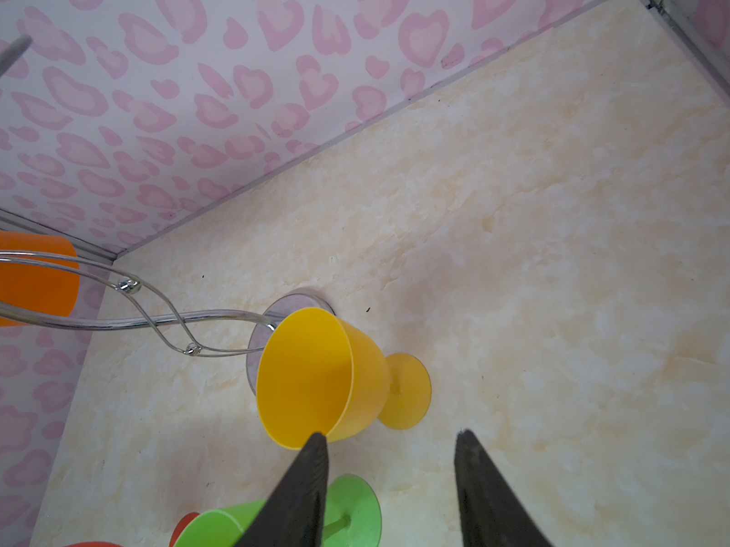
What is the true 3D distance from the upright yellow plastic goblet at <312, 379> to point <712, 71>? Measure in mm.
They're about 559 mm apart.
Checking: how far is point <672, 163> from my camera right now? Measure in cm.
Approximately 28.0 cm.
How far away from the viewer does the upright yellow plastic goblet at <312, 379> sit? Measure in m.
Estimated at 0.258 m.
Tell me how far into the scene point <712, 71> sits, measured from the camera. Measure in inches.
Approximately 13.2 in.
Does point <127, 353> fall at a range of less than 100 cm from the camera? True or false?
True
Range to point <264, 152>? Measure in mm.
About 604 mm from the camera.
